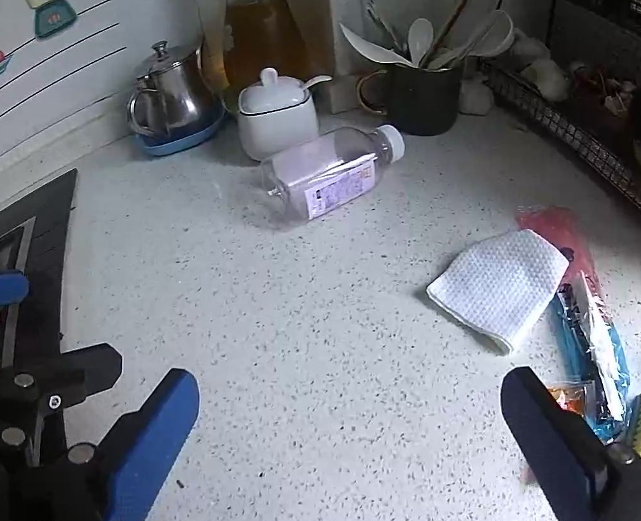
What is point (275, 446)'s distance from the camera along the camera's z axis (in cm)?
21.9

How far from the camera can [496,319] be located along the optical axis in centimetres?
24.8

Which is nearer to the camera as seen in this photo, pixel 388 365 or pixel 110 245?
pixel 388 365

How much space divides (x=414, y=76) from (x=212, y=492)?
1.312 ft

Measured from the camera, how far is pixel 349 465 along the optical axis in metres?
0.207

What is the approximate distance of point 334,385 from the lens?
242 mm

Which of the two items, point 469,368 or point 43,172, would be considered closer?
point 469,368

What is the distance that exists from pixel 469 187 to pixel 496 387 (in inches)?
7.78

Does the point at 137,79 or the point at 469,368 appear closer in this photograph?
the point at 469,368

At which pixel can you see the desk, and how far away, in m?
(349,338), 0.262 m

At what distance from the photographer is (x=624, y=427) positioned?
18.0 centimetres

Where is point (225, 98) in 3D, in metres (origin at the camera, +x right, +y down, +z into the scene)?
(-0.126, -0.210, 0.462)

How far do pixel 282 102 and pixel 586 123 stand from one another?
0.317m

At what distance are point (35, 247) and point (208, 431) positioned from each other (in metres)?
0.311

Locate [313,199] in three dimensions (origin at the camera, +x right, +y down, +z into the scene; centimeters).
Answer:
(-0.6, -5.1, 31.8)

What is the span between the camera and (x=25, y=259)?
0.345 m

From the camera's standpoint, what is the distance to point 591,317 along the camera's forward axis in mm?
223

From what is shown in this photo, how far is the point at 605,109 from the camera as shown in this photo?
0.974ft
